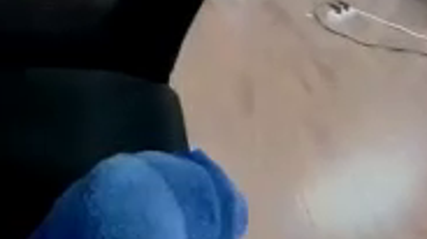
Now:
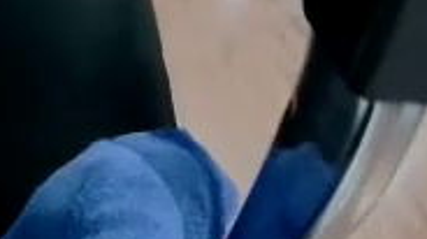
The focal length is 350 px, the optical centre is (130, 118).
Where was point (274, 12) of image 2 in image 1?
[295, 47]
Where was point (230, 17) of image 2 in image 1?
[249, 52]
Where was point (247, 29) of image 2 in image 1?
[267, 67]
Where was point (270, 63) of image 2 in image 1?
[293, 112]
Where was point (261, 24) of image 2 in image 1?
[282, 62]
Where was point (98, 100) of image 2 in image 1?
out of view
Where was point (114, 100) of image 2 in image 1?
out of view
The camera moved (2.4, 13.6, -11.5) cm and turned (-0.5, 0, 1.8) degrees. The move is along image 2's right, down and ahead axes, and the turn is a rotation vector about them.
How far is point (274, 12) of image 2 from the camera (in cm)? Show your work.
Same point in image 1: (295, 47)
Lens distortion: too large to triangulate
Depth by eye: about 135.1 cm
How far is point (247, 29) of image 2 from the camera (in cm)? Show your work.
Same point in image 1: (267, 67)
Lens distortion: too large to triangulate
Depth by eye: about 124.7 cm
